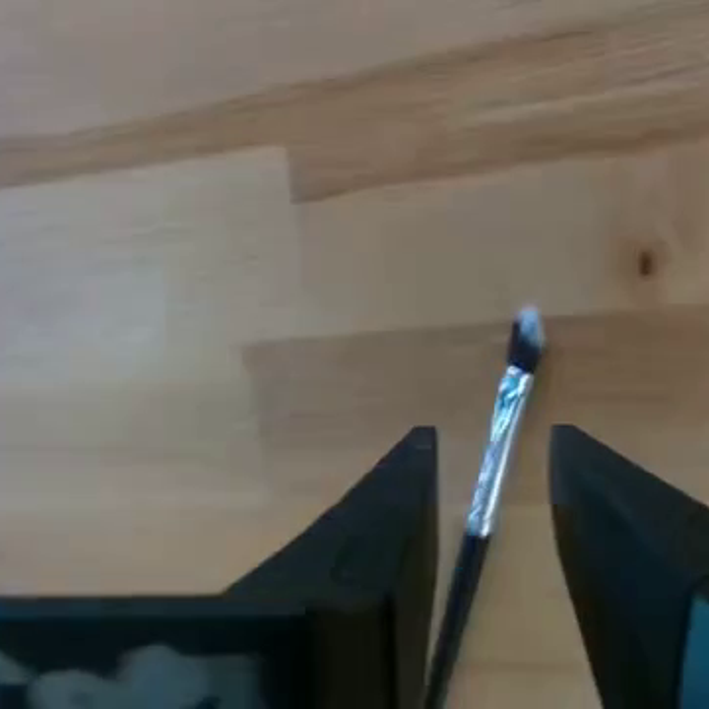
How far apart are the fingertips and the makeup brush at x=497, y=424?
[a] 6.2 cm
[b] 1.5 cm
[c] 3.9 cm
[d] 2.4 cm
c
